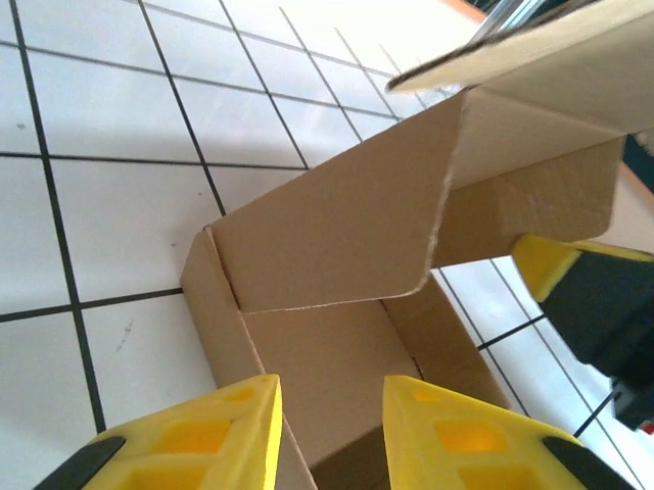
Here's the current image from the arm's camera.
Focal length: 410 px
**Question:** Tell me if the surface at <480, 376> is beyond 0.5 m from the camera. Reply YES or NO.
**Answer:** NO

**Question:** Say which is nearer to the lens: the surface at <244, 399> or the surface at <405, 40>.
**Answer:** the surface at <244, 399>

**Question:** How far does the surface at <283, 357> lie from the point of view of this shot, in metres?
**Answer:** 0.24 m

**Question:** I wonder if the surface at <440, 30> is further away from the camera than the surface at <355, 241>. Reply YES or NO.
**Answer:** YES

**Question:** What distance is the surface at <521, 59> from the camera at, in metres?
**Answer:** 0.08 m

